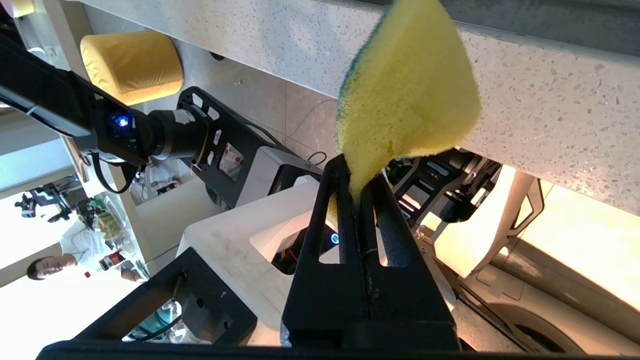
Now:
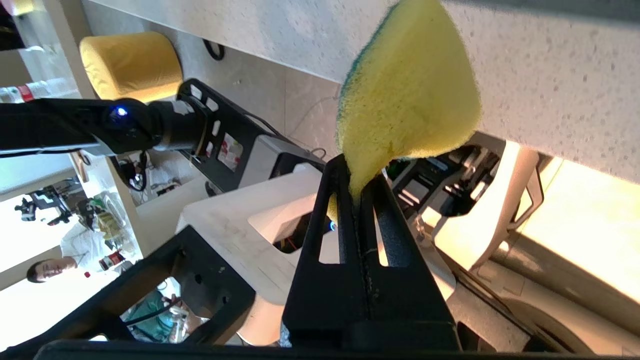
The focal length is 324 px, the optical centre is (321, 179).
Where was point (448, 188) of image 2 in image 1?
[449, 193]
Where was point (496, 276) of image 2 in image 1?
[495, 281]
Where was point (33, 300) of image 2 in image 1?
[32, 300]
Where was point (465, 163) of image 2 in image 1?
[466, 169]
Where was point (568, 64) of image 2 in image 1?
[573, 96]
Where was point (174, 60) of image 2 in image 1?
[175, 59]
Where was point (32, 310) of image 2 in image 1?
[32, 306]
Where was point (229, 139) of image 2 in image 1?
[230, 148]
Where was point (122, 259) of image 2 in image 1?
[122, 259]
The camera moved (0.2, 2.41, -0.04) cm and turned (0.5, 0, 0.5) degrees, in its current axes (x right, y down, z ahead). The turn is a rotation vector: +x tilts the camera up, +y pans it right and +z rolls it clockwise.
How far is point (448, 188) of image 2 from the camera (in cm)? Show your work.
In image 1: (449, 193)
Lens distortion: small
Corrected for the turn = (449, 193) rotated by (-0.5, 0, -0.5) degrees = (449, 195)
Disparity in y = 195 - 188 = 7 px, too small to triangulate
Depth ≈ 114.6 cm
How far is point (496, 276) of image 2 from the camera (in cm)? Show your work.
In image 1: (495, 281)
Lens distortion: small
Corrected for the turn = (495, 281) rotated by (-0.5, 0, -0.5) degrees = (496, 283)
Disparity in y = 283 - 276 = 7 px, too small to triangulate
Depth ≈ 118.7 cm
